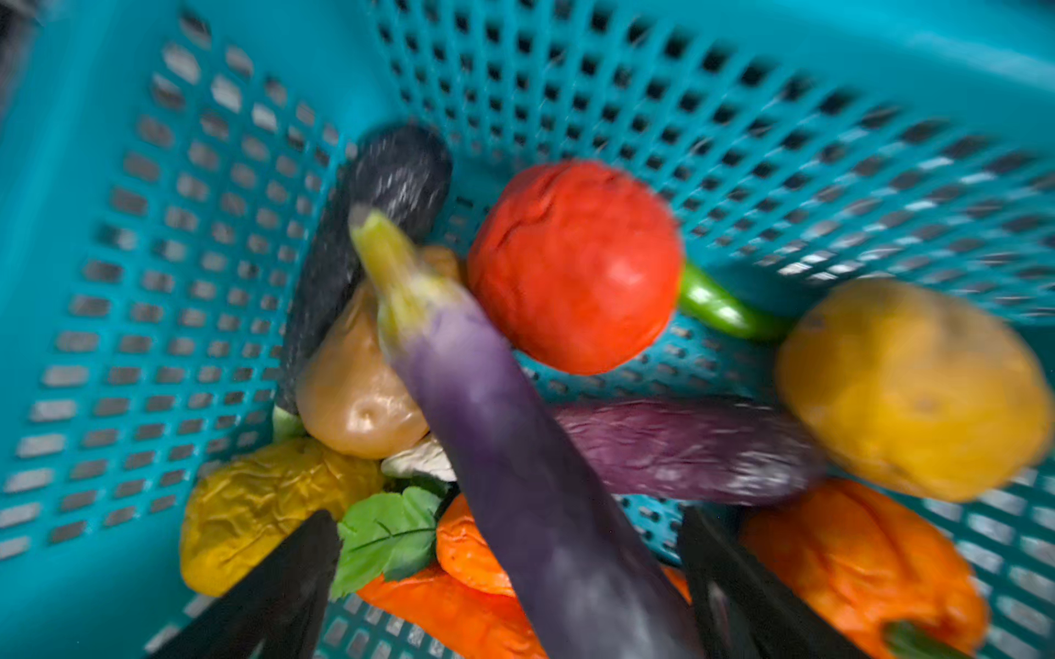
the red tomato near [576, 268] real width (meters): 0.069
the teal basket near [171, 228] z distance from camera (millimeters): 121
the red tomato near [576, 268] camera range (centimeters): 11.2
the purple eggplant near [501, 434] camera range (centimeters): 9.9
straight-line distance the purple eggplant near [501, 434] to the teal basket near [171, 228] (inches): 4.9
